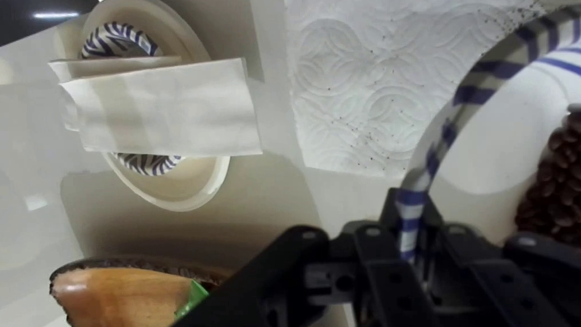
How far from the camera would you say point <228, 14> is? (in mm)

Around 369 mm

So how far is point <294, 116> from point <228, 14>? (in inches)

Around 4.1 in

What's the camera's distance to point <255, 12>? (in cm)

Around 35.4 cm

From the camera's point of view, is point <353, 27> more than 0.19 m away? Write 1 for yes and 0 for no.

1

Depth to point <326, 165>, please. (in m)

Around 0.364 m

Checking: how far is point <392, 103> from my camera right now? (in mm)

Around 313 mm

